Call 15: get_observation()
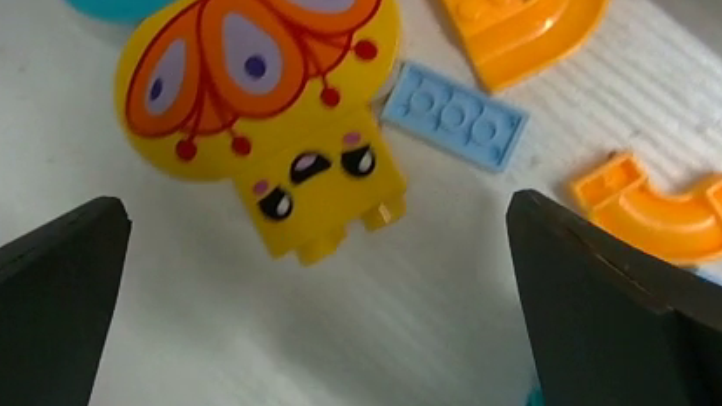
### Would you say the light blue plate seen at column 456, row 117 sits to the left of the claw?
nope

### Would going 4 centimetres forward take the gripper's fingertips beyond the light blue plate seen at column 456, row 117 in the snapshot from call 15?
yep

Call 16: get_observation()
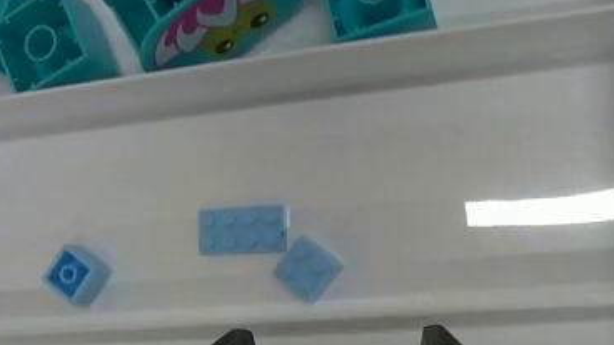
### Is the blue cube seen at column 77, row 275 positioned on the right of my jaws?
nope

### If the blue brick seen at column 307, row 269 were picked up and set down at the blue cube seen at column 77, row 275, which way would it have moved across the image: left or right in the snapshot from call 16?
left

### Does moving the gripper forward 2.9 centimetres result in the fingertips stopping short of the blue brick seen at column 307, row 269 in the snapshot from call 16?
yep

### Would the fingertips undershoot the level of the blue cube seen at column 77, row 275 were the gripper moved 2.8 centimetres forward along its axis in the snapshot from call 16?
yep

